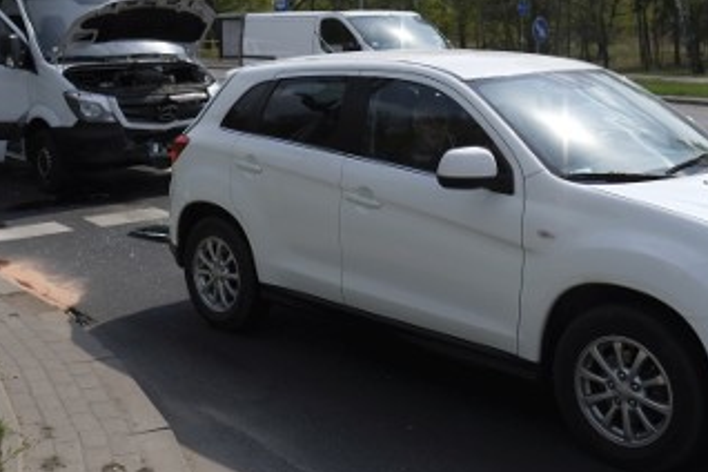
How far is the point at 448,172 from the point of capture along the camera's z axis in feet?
15.3

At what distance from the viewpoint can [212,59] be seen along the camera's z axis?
45.3 meters

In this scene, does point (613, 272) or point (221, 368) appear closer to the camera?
point (613, 272)

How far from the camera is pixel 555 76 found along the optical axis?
5.48 m

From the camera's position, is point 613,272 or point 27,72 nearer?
point 613,272

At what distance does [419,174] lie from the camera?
5.17 m

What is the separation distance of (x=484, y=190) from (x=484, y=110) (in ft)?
1.37

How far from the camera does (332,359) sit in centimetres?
606

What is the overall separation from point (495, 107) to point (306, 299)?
1572 millimetres

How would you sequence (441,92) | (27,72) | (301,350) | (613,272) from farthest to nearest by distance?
(27,72) → (301,350) → (441,92) → (613,272)

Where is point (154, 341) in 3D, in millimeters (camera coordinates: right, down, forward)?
(-1187, 627, 6503)

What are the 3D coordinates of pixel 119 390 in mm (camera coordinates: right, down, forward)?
(-1124, 738, 5240)

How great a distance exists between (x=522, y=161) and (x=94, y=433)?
7.21 feet

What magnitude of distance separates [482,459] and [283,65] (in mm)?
2653

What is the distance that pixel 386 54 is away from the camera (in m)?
5.89

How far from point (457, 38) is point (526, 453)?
47.2m

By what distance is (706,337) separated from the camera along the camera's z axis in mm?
4078

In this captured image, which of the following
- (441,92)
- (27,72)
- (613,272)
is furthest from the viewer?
(27,72)

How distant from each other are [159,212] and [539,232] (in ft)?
21.5

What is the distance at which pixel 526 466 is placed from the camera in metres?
4.58

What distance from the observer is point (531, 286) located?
4632 millimetres

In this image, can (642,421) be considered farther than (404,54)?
No

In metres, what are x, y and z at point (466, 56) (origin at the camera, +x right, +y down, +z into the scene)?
(0.61, -0.97, 5.79)
